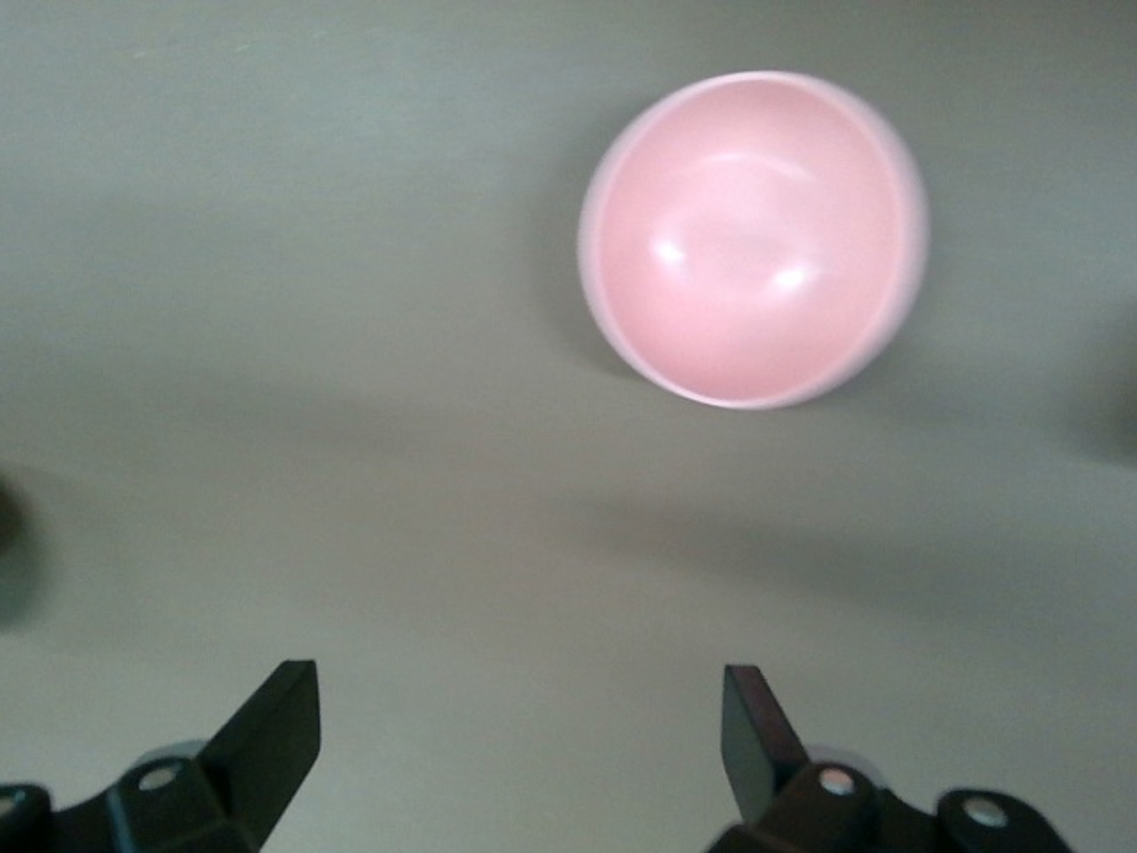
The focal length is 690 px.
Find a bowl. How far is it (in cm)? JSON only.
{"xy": [752, 244], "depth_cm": 32.5}
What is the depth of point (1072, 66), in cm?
29.9
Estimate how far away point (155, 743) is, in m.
0.478
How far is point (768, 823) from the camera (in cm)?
9.2
